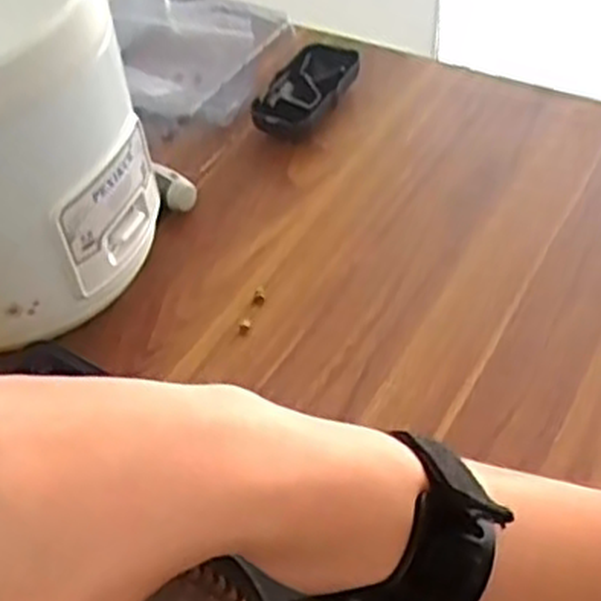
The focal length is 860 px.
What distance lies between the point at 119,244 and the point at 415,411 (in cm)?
20.7

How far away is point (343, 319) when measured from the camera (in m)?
0.56

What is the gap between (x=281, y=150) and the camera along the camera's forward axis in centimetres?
70.1

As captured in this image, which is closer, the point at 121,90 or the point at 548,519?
the point at 548,519

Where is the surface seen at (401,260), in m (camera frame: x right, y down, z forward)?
(0.068, -0.027, 0.585)

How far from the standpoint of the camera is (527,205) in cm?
62.2

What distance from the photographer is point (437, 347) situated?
537 millimetres

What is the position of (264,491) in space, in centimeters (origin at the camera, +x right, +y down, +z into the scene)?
(-0.9, 5.1, 22.5)

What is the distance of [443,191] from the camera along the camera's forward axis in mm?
641

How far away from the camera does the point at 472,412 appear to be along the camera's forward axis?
508mm

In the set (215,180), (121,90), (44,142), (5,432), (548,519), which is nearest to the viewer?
(5,432)

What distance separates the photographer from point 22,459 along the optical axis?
206 millimetres

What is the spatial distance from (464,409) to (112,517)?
331 mm

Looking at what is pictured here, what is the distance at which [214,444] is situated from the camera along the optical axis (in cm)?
22.7

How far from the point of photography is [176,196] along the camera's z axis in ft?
2.08

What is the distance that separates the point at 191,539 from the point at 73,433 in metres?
0.04

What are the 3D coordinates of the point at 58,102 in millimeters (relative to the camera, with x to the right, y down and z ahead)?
(-126, -103, 457)

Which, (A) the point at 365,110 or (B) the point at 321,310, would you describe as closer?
(B) the point at 321,310

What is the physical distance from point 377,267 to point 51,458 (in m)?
0.40

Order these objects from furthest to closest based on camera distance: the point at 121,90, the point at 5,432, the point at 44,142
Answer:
1. the point at 121,90
2. the point at 44,142
3. the point at 5,432

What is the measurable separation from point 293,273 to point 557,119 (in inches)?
10.48

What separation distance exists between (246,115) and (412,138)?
0.440 ft

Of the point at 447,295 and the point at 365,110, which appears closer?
the point at 447,295
